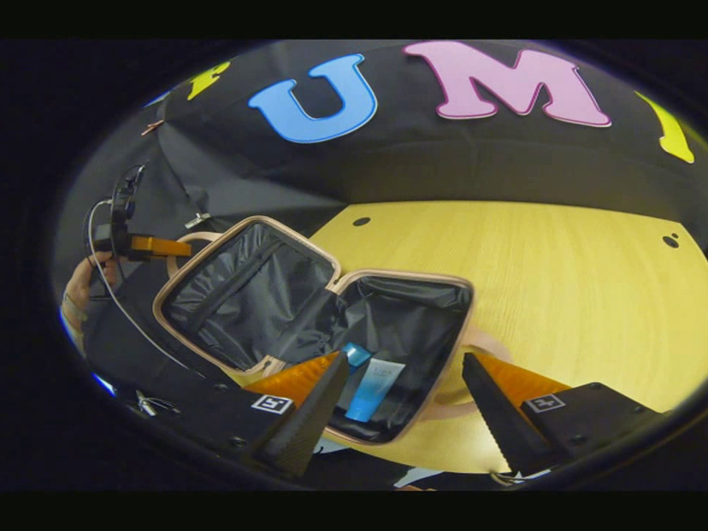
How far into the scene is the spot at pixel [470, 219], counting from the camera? ~18.6 in
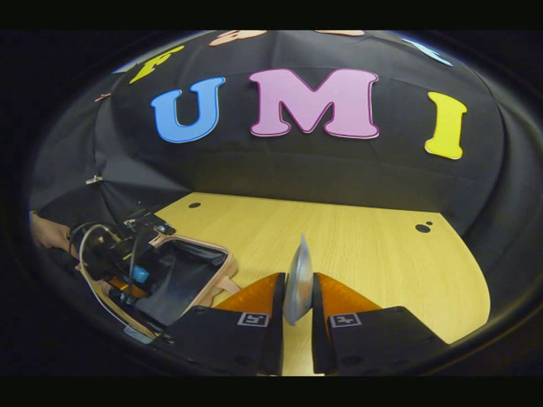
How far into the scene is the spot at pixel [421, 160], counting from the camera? ~14.8 in
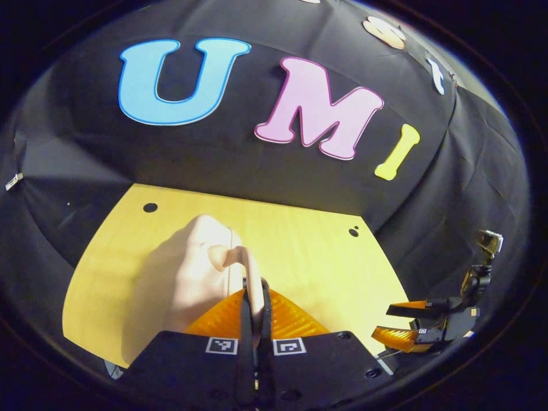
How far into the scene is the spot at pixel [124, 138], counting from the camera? ~15.6 in
